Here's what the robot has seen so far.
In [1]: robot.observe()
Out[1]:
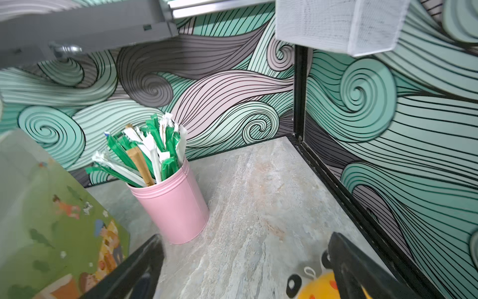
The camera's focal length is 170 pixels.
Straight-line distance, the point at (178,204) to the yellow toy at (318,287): 23.6 cm.
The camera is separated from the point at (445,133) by 22.5 cm.
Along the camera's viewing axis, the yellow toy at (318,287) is 20.4 cm out.
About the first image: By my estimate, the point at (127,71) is 45.4 cm from the camera.
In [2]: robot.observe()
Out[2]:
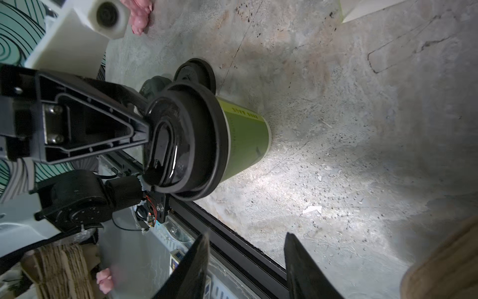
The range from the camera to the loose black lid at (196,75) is 24.6 cm.
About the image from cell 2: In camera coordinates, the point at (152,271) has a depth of 39.6 cm.
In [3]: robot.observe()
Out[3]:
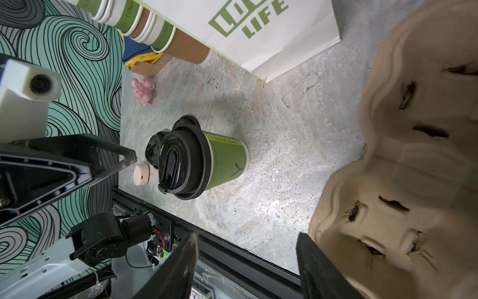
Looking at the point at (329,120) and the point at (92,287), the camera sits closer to the point at (329,120).
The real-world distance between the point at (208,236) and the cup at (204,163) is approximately 21.3 cm.
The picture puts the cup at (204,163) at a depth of 19.0 cm.
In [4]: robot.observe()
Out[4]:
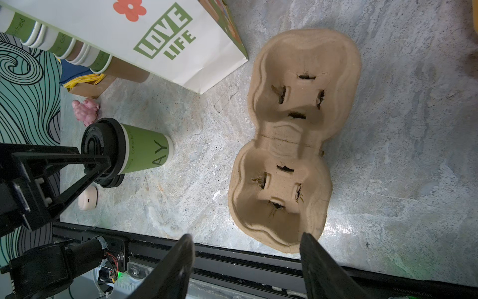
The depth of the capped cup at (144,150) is 27.9 cm.
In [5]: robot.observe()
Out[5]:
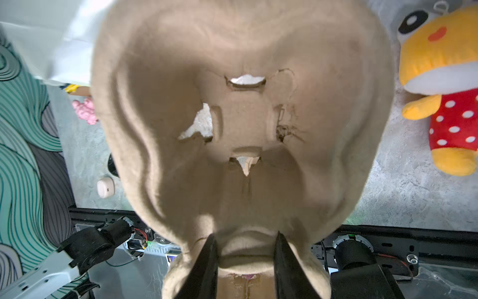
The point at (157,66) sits 6.1 cm from the camera.
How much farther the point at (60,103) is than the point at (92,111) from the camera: 7.8 cm.
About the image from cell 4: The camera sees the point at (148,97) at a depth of 38.5 cm.
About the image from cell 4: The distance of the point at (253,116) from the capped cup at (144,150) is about 20.2 cm.
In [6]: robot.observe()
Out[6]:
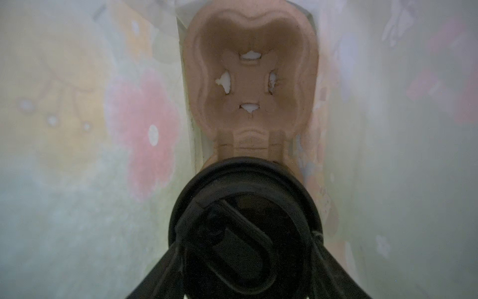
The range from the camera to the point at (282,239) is 7.9 cm.
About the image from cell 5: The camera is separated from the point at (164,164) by 7.3 cm.
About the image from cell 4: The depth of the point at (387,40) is 20.5 cm.
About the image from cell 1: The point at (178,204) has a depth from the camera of 29.9 cm.
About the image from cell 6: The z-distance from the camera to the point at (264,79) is 15.4 cm.
